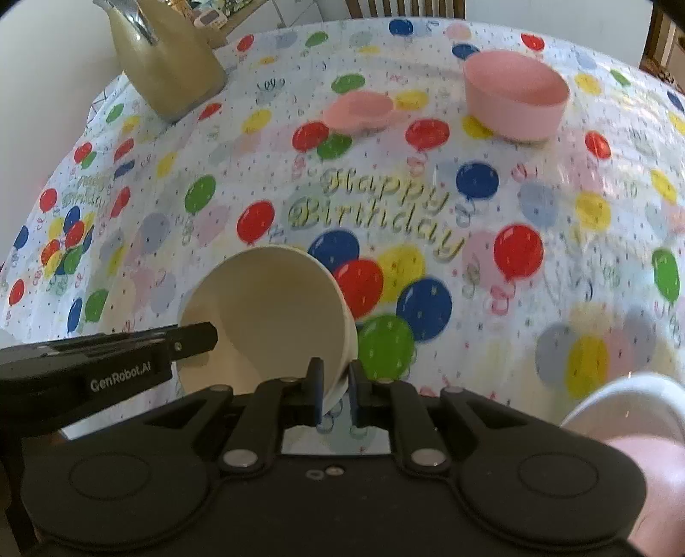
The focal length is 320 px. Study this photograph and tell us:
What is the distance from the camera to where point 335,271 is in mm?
258

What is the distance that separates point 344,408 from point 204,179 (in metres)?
0.301

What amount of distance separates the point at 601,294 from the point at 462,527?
0.248m

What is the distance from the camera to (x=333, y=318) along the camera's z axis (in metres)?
0.163

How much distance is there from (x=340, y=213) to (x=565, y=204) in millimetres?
207

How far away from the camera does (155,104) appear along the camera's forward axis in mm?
399

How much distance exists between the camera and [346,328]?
151 millimetres

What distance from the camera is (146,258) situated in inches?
12.81

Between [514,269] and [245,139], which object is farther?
[245,139]

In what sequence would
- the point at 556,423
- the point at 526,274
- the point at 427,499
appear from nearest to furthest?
the point at 427,499
the point at 556,423
the point at 526,274

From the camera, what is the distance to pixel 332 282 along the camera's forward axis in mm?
158

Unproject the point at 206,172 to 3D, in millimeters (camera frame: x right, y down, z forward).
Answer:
(-159, -146, 350)

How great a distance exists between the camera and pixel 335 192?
0.938ft

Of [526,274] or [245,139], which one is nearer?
[526,274]

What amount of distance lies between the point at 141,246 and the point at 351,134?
0.902 ft

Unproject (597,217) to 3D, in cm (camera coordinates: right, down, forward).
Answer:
(23.5, -6.7, 20.9)

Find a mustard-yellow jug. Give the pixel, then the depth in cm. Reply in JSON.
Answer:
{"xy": [167, 59], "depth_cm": 33.4}

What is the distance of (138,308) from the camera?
30.6 centimetres
